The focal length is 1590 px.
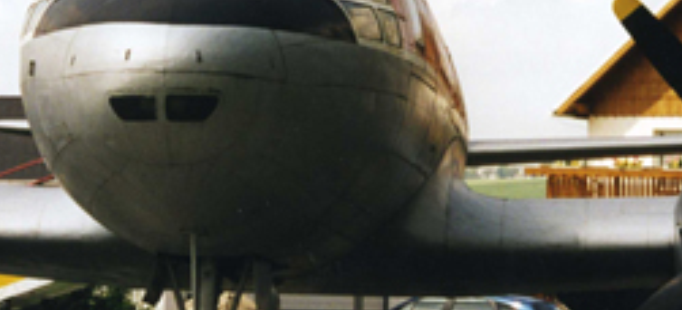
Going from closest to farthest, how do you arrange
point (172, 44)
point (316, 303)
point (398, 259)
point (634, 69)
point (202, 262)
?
1. point (172, 44)
2. point (202, 262)
3. point (398, 259)
4. point (316, 303)
5. point (634, 69)

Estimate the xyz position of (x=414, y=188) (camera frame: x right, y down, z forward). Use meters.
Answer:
(0.51, 0.24, 11.24)

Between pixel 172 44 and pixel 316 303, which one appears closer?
pixel 172 44

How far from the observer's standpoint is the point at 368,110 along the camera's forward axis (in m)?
9.72

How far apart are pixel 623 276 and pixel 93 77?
587 cm

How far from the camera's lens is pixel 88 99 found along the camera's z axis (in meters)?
8.75

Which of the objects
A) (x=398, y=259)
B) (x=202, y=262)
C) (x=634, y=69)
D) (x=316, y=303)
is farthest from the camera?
(x=634, y=69)

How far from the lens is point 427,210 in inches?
471

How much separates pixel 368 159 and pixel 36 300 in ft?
30.3

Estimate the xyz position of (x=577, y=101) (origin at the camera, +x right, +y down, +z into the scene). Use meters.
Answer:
(5.90, -1.34, 40.79)

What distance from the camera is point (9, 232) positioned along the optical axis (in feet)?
41.6

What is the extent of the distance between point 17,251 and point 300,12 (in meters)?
4.57

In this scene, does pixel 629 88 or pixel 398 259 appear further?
pixel 629 88

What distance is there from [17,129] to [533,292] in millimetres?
4693

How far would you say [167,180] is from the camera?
8987 mm

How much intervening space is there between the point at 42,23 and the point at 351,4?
1.91 m

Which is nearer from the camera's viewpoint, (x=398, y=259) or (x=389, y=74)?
(x=389, y=74)

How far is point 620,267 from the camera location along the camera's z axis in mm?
12856

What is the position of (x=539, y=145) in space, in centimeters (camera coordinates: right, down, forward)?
(177, -9, 1460)

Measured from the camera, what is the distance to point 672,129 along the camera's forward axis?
39.3m

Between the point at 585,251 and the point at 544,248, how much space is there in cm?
32

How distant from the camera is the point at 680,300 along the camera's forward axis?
1115 centimetres

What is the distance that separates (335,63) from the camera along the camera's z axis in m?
9.33
